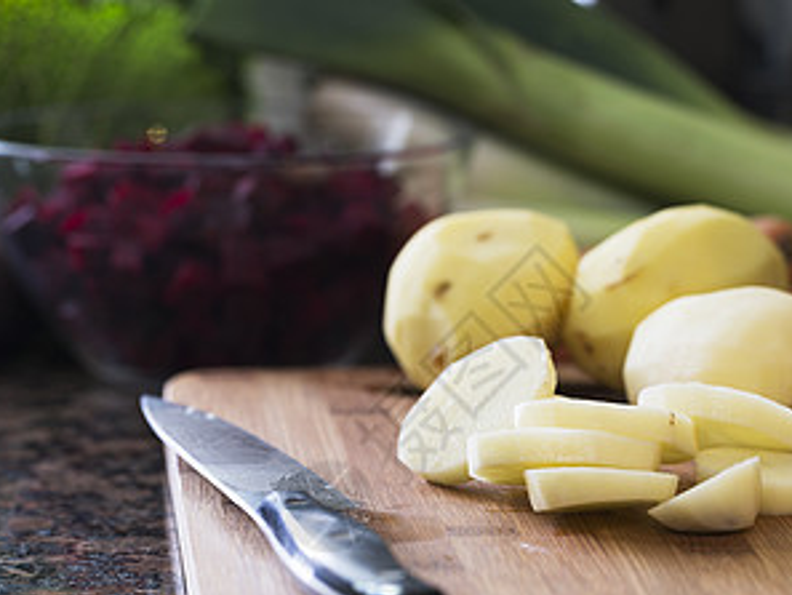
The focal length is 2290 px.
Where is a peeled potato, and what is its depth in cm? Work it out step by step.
Pixel: (660, 278)
Endpoints: (564, 334), (753, 225)
Apparent size = √((753 − 564)² + (334 − 225)²) = 218 px
Real size ≈ 8.4 cm
Depth = focal length × real size ÷ apparent size = 2290 × 8.4 ÷ 218 = 88.2 cm
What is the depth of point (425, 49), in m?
1.15
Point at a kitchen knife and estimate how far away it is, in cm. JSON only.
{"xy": [308, 529], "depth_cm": 72.2}
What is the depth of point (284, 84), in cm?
124.2
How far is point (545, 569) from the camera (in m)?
0.74
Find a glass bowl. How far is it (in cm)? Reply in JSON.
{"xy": [212, 225], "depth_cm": 96.3}
